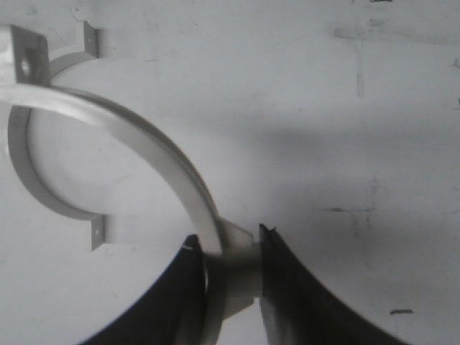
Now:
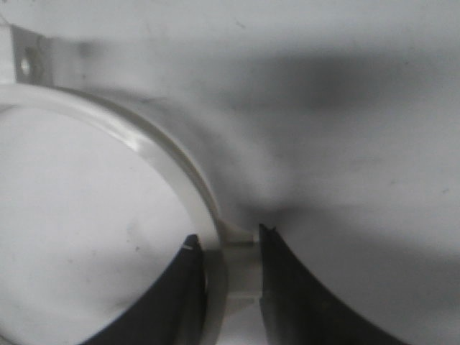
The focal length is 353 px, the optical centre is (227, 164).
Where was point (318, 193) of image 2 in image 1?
[233, 114]
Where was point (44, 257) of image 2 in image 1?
[86, 149]
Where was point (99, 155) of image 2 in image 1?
[119, 93]
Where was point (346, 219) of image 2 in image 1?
[248, 128]
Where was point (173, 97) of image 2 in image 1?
[158, 63]
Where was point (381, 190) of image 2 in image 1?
[265, 112]
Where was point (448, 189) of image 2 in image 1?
[299, 111]
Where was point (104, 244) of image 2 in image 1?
[119, 142]
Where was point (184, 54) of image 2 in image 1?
[164, 41]
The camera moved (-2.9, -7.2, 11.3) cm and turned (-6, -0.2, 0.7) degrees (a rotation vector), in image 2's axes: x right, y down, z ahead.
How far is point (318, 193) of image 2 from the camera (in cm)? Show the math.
Match in image 1: (233, 114)
Lens distortion: small
Corrected for the turn = (233, 114) rotated by (6, 0.2, -0.7) degrees = (234, 75)
Parallax in y = 75 - 193 = -118 px
Pixels from centre = 75 - 164 = -89 px
Depth = (focal length * move down - pixels from centre * move ahead) / parallax = (353 * (-7.2) - (-89) * 11.3) / (-118) = (-2541.6 - (-1005.7)) / (-118) = -1535.9 / (-118) = 13.0 cm
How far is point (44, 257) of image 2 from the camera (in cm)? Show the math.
Match in image 1: (86, 149)
Lens distortion: small
Corrected for the turn = (86, 149) rotated by (6, 0.2, -0.7) degrees = (86, 113)
Parallax in y = 113 - 257 = -144 px
Pixels from centre = 113 - 164 = -51 px
Depth = (focal length * move down - pixels from centre * move ahead) / parallax = (353 * (-7.2) - (-51) * 11.3) / (-144) = (-2541.6 - (-576.3)) / (-144) = -1965.3 / (-144) = 13.6 cm
